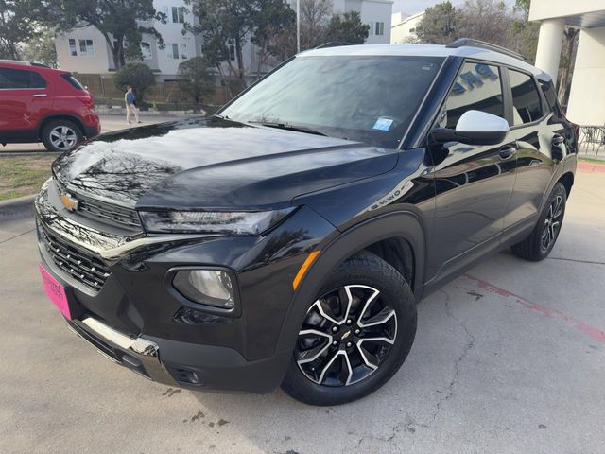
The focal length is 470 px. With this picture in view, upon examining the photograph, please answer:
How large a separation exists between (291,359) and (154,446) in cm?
76

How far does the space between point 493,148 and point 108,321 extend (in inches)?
100

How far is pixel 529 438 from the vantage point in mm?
2311

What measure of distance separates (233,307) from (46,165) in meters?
6.96

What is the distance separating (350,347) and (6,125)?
8.84m

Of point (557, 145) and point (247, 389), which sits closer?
point (247, 389)

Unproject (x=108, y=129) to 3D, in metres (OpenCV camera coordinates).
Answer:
(-7.31, -3.68, 17.73)

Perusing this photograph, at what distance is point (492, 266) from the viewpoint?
4520 mm

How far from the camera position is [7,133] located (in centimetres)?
874

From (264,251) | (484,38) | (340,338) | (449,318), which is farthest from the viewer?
(484,38)

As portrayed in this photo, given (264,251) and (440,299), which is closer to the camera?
(264,251)

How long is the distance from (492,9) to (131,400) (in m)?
44.7

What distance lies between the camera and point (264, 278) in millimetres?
1858

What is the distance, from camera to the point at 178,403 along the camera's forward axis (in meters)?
2.48

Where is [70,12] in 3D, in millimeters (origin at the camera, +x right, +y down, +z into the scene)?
(-17920, -16533, 36406)

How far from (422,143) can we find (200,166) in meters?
1.23

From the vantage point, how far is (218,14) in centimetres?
3591

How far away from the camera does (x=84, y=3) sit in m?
36.3

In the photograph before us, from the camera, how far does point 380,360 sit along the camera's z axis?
252cm

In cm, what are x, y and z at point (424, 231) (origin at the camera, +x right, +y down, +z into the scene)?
(68, 2, 262)

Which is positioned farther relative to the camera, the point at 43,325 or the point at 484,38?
the point at 484,38

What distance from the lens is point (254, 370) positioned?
197 centimetres

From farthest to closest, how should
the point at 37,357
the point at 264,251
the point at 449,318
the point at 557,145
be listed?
the point at 557,145, the point at 449,318, the point at 37,357, the point at 264,251
